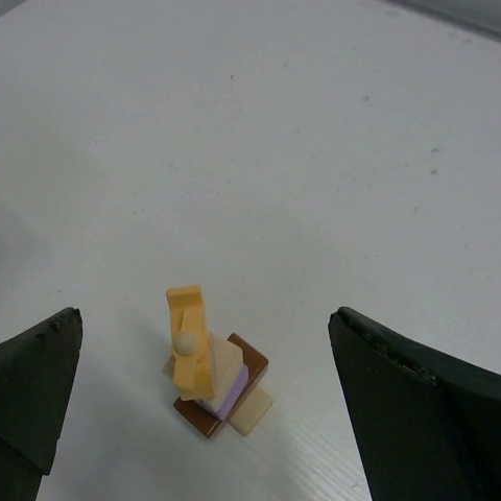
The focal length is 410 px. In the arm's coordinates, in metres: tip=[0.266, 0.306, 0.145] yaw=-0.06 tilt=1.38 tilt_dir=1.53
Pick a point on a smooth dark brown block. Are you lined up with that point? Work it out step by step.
Smooth dark brown block: at (201, 420)
Going straight down, the gripper lands at: (211, 341)
Gap right in the picture ≈ -0.014 m
Gap up in the picture ≈ -0.017 m
Picture right, in the arm's axes = (cos(yaw), sin(yaw)) = (cos(-0.06), sin(-0.06)) = (0.998, -0.060)
Picture up, in the arm's axes = (-sin(yaw), cos(yaw)) = (0.060, 0.998)
Move = gap right × picture right + gap up × picture up = -0.014 × (0.998, -0.060) + (-0.017) × (0.060, 0.998) = (-0.015, -0.016) m
Goal = tip + move = (0.266, 0.306) + (-0.015, -0.016) = (0.251, 0.290) m
Length of the move = √((-0.015)² + (-0.016)²) = 0.022 m
Lined up (within 0.02 m)? 0.022 ≥ 0.02, so no
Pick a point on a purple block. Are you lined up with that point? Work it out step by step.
Purple block: at (241, 386)
Going straight down, the gripper lands at: (211, 341)
Gap right in the picture ≈ 0.010 m
Gap up in the picture ≈ -0.001 m
Picture right, in the arm's axes = (cos(yaw), sin(yaw)) = (cos(-0.06), sin(-0.06)) = (0.998, -0.060)
Picture up, in the arm's axes = (-sin(yaw), cos(yaw)) = (0.060, 0.998)
Move = gap right × picture right + gap up × picture up = 0.010 × (0.998, -0.060) + (-0.001) × (0.060, 0.998) = (0.010, -0.002) m
Goal = tip + move = (0.266, 0.306) + (0.010, -0.002) = (0.276, 0.304) m
Length of the move = √(0.010² + (-0.002)²) = 0.010 m
Lined up (within 0.02 m)? 0.010 < 0.02, so yes
